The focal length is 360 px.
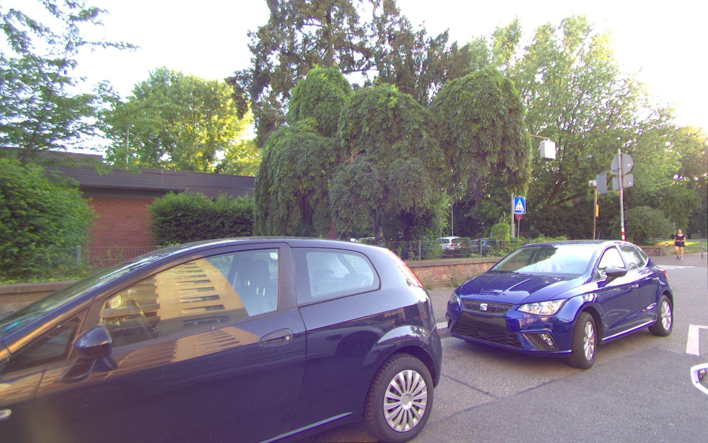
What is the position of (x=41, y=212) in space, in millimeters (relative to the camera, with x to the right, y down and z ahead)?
(-5281, -194, 6092)

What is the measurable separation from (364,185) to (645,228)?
24.2 m

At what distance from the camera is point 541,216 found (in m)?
29.5

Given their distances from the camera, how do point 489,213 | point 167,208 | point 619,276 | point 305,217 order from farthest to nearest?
point 489,213 → point 167,208 → point 305,217 → point 619,276

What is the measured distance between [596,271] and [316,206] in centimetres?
675

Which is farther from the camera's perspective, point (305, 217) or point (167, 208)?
point (167, 208)

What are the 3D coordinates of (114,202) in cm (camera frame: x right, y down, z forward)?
(-977, -83, 1463)

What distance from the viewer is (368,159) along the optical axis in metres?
9.41

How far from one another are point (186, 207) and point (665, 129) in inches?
1335

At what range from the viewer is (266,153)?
10.7 meters

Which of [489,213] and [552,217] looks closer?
[552,217]

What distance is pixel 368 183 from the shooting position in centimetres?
896

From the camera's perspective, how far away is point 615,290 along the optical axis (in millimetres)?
4630

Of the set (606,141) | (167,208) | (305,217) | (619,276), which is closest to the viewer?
(619,276)

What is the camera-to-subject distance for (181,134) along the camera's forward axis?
44396mm

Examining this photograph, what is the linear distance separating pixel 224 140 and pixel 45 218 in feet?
135

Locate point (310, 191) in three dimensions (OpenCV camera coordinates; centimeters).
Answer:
(-129, -88, 1007)

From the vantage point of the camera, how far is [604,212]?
27466 mm

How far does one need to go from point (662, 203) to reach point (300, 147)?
34.8 meters

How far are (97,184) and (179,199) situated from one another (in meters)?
4.13

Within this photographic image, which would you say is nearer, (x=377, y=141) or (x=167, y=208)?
(x=377, y=141)

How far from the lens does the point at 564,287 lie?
4.18 metres

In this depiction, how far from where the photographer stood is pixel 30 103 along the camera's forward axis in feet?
27.1
